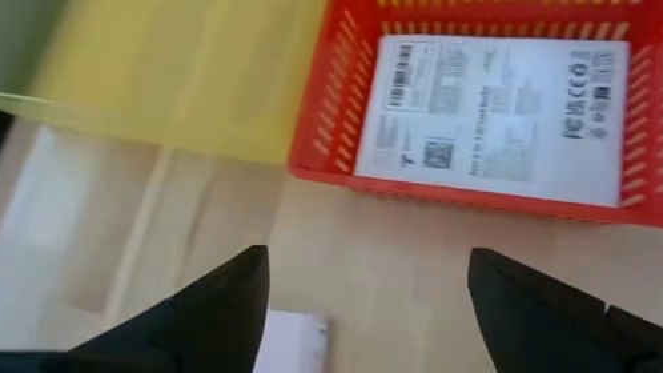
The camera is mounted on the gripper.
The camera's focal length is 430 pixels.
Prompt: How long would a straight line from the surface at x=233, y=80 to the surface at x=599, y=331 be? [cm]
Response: 25 cm

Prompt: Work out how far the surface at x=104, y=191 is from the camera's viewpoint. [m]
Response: 0.27 m

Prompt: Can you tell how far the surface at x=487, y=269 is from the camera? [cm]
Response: 9 cm

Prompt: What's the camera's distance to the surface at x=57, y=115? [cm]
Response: 26 cm

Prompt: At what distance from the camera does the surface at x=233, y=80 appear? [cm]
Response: 28 cm

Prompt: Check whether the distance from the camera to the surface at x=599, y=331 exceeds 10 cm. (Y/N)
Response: N

